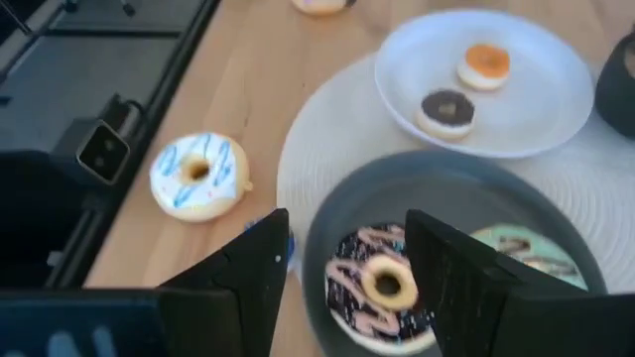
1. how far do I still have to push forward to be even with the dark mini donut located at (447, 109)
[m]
0.192 m
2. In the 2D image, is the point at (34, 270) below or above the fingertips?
below
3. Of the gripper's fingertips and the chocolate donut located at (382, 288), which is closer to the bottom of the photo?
the chocolate donut located at (382, 288)
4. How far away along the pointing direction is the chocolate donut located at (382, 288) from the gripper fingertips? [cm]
7.6 cm
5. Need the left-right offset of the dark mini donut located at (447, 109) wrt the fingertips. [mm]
106 mm to the right
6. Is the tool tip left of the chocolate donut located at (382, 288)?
yep
